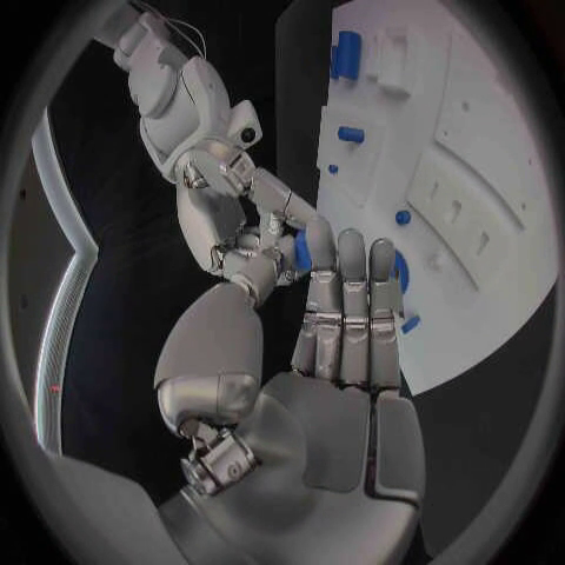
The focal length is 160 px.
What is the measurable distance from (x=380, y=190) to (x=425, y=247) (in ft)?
0.282

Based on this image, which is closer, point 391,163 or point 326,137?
point 391,163

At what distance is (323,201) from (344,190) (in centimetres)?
8.5

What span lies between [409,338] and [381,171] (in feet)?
0.608

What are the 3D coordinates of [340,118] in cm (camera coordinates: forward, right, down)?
(19.8, 8.7, -21.2)

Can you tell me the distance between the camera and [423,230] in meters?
0.138

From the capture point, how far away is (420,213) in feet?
0.431

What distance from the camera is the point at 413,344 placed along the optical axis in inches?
6.91

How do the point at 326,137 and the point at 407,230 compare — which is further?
the point at 326,137

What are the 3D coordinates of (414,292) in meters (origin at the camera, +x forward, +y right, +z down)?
(0.165, 0.161, 0.009)

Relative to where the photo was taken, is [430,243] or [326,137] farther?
[326,137]

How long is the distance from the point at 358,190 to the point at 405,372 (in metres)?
0.234

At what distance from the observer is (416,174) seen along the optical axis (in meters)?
0.124

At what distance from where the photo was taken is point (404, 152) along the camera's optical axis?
0.426ft

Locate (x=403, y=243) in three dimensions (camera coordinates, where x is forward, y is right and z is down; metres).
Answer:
(0.170, 0.146, -0.041)

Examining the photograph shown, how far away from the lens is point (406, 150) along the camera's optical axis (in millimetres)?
126

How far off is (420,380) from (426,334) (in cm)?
6.1

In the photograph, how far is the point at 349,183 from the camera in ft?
0.755

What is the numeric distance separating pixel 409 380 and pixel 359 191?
243 millimetres

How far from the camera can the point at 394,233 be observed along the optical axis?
180 mm

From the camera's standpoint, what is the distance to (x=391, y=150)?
0.476 ft
